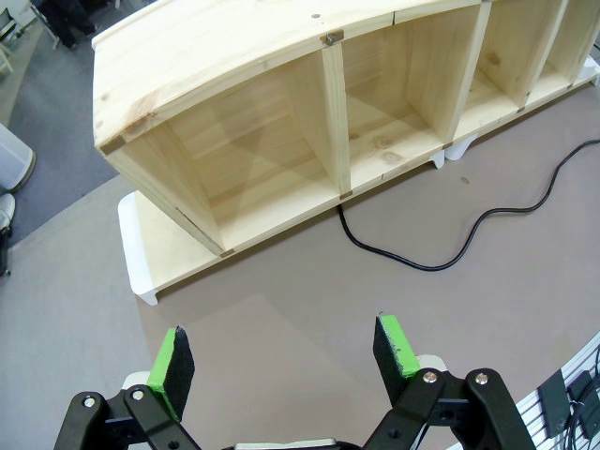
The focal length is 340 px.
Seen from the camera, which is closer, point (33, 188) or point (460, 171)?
point (460, 171)

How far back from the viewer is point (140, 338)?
1.717ft

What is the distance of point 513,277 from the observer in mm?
458

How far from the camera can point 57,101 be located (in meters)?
1.65

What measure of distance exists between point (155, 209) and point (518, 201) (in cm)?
63.3

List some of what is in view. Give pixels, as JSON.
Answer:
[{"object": "cable", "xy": [430, 269]}]

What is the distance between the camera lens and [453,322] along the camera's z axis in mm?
452

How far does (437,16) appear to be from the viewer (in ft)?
1.10

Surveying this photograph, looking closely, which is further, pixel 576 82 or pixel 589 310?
pixel 576 82

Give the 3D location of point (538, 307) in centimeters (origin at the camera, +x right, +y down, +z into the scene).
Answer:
(37.5, 12.2, 43.2)

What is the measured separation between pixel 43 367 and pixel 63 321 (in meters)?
0.12

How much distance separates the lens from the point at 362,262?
509 mm

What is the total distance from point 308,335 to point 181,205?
0.26 meters

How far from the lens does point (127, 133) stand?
239 mm

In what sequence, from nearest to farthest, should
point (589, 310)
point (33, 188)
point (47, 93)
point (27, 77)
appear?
point (589, 310) < point (33, 188) < point (47, 93) < point (27, 77)

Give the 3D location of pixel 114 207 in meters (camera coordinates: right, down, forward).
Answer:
(-0.389, -0.047, 0.642)

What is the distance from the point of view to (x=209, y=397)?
0.47 metres

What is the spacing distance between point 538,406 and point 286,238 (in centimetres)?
59.2
